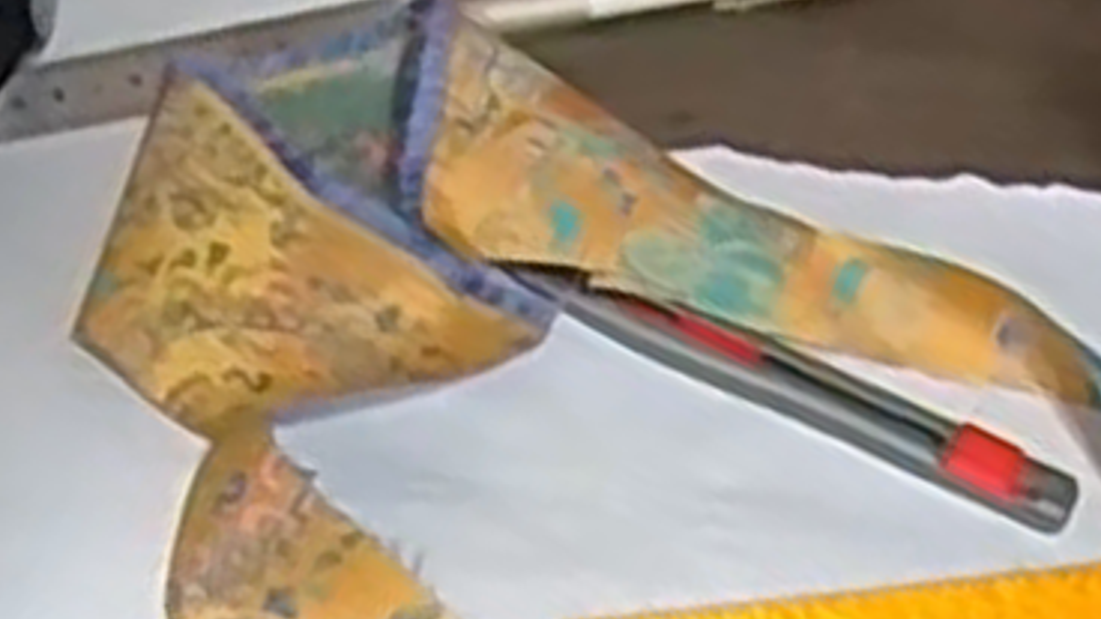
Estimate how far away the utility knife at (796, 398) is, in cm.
51.4
